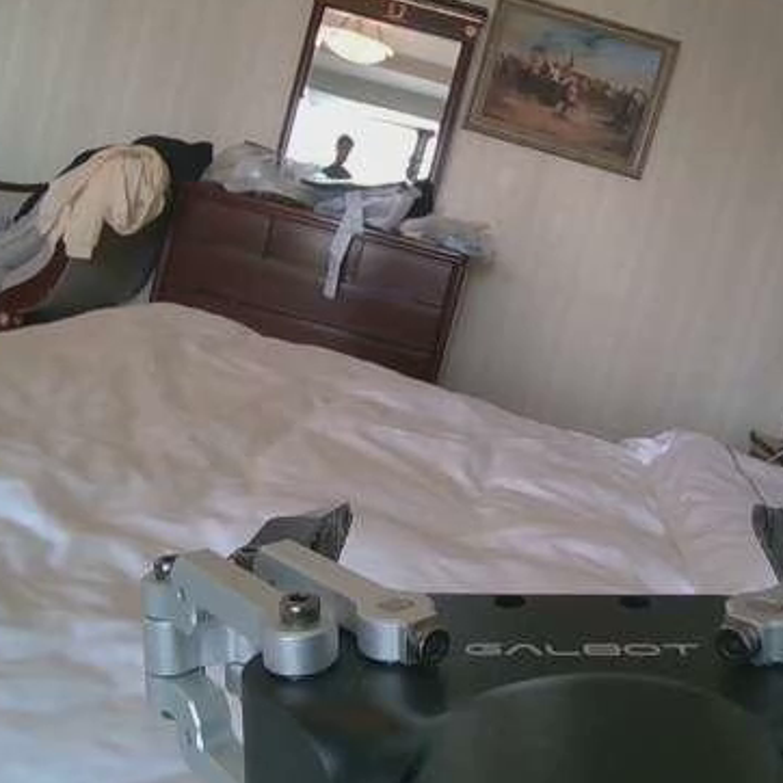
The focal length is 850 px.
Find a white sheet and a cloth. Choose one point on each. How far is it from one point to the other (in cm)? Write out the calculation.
White sheet: pixel (14, 472), depth ≈ 78.1 cm
Cloth: pixel (115, 191), depth ≈ 298.1 cm
Gap across the image ≈ 111.8 cm
Depth gap = 298.1 - 78.1 = 220.0 cm
Total distance = √(gap across the image² + depth gap²) = √(111.8² + 220.0²) = 246.8 cm
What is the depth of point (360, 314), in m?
3.30
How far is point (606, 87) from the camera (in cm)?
369.6
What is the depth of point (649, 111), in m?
3.71
